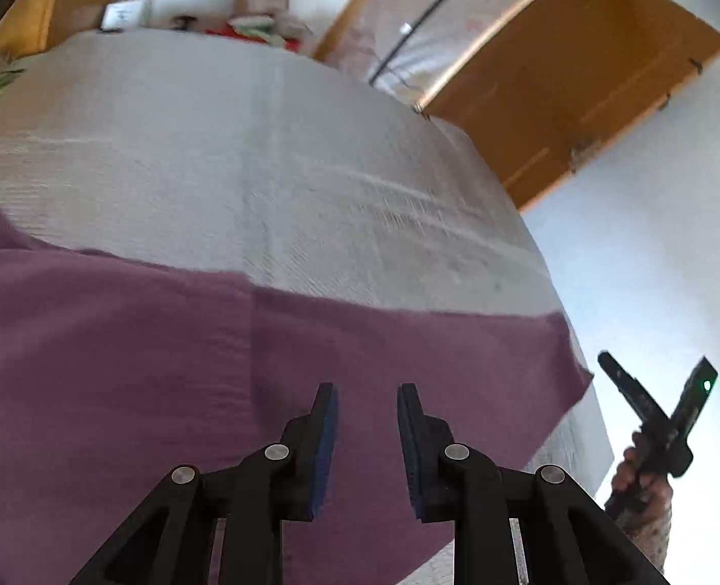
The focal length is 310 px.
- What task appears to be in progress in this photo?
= A purple cloth appears to be being spread out or folded on a bed with handheld grippers.
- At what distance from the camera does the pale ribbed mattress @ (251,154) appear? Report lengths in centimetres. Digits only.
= 24.0
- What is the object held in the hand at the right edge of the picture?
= It is a dark handheld gripper with two jaws and a small green light.
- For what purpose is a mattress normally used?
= Sleeping or lying on.
